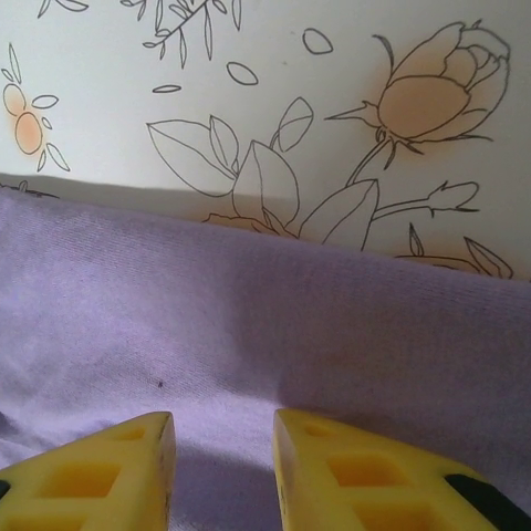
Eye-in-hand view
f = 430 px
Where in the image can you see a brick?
Not found
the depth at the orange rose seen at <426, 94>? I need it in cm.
Approx. 6.8 centimeters
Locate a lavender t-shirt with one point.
<193, 320>
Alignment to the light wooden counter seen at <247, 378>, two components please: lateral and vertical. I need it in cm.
Not in this picture
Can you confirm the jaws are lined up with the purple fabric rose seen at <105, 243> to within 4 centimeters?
No purple fabric rose in this image
